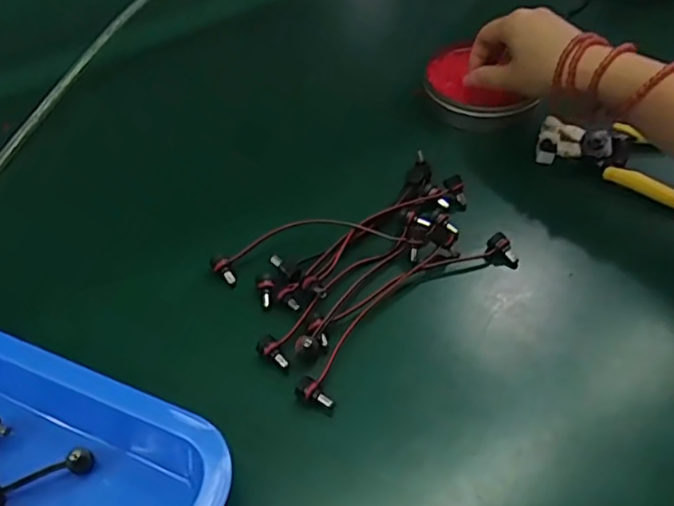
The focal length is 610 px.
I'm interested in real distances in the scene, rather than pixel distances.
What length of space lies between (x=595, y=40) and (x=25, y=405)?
42.5 cm

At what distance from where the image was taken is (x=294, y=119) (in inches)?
28.10

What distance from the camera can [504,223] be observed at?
1.443 ft

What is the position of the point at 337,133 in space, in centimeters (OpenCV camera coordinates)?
(0.1, -13.9, 70.8)

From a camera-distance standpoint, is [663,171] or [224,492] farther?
[663,171]

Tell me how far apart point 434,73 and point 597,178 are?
16.5 centimetres

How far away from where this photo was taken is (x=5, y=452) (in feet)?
1.123

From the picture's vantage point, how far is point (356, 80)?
641mm

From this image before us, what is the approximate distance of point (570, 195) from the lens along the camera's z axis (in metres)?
0.467

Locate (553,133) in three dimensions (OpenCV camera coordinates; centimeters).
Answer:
(16.6, -9.1, 46.6)

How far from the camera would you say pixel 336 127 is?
700 millimetres

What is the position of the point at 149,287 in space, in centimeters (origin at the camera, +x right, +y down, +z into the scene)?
(-15.3, 2.8, 49.9)

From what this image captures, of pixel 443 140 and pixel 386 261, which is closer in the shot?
pixel 386 261

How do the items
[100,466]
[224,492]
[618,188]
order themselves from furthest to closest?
[618,188]
[100,466]
[224,492]

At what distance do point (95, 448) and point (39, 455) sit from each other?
34 mm

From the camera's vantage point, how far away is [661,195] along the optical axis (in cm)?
43.5

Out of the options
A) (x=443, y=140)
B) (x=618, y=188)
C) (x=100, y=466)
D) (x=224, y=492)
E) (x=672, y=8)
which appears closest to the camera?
(x=224, y=492)

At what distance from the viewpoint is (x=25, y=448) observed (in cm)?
34.3

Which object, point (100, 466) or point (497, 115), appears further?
point (497, 115)

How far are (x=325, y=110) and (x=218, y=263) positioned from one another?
0.334m

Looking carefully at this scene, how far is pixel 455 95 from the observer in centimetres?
51.5

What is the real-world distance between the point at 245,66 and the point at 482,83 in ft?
0.977

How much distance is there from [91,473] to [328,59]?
1.493 ft
